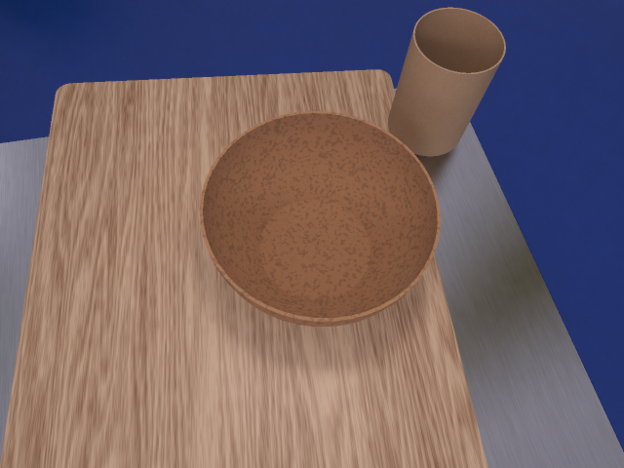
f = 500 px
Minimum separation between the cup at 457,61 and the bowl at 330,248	0.07 m
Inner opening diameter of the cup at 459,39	0.09 m
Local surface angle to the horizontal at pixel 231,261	59°
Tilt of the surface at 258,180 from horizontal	56°
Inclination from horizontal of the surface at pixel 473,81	90°
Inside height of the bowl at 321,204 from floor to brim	0.09 m
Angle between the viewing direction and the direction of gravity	27°
